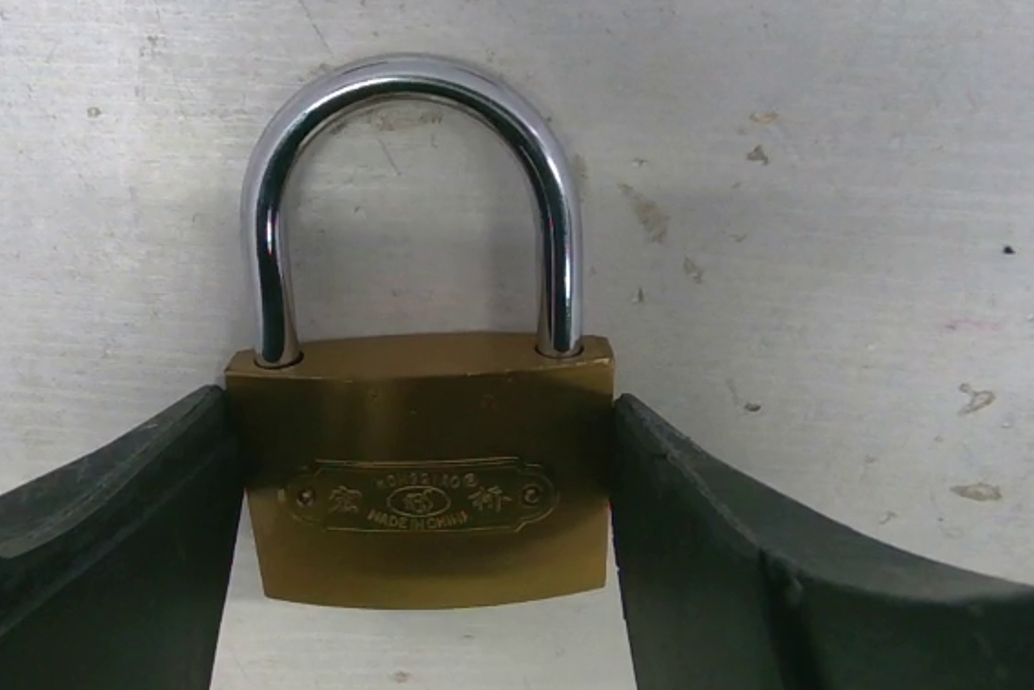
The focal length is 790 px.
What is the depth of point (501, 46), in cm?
12.5
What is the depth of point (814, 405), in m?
0.154
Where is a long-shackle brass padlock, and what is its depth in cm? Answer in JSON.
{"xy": [423, 437], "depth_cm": 13.5}
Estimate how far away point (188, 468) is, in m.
0.112
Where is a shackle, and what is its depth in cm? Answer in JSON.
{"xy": [406, 77], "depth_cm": 12.5}
